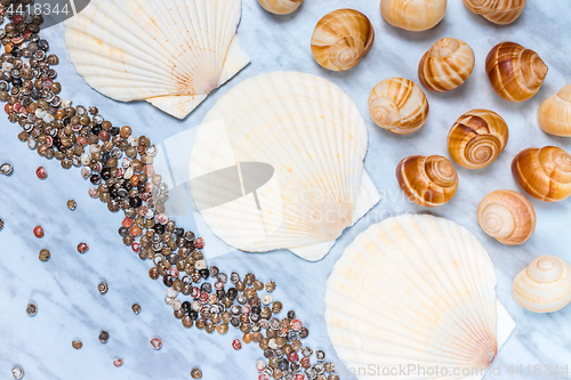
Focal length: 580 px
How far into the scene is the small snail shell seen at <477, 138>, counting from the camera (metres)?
about 0.334 metres
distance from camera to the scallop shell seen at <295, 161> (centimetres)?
about 35.2 centimetres
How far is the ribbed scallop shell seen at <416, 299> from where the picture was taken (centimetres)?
about 34.9 centimetres
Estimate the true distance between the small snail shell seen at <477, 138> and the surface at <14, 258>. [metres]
about 0.301 metres
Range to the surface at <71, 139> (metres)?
about 0.372 metres
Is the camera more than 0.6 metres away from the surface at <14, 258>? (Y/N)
N
